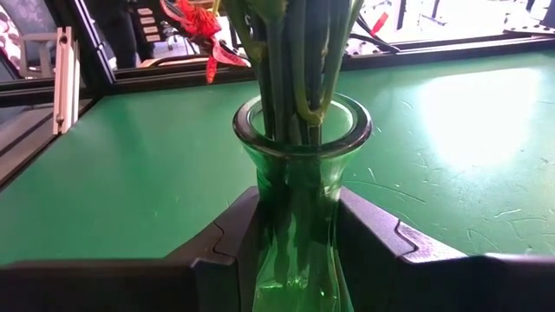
[request] What's the camera depth reading for pixel (326, 264)? (Unit: inches) Roughly is fine.
[reply] 4 inches
[request] Between pixel (107, 235) and pixel (397, 55), how far is it?
A) 9 inches B) 18 inches
[reply] B
[request] Please tell me the depth of pixel (407, 55) as seen from the camera.
A) 5 inches B) 3 inches C) 10 inches D) 18 inches
[reply] D
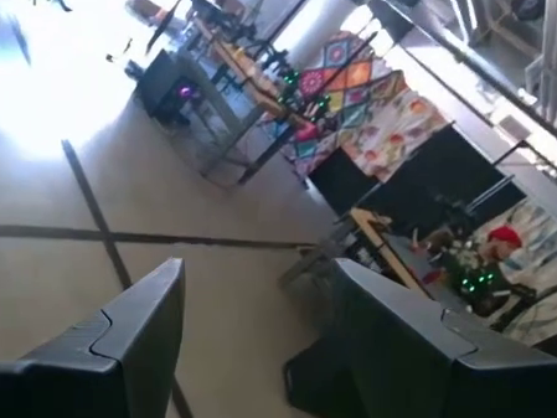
[request] What's the camera depth reading for pixel (520, 47)?
A) 175 inches B) 870 inches C) 299 inches D) 510 inches
[reply] A
[request] Between pixel (426, 288) and pixel (263, 104), how far is it?
A) 141 inches B) 289 inches C) 69 inches
[reply] C
[request] Please tell me the depth of pixel (426, 288) as seen from the camera.
A) 203 inches B) 96 inches
[reply] B
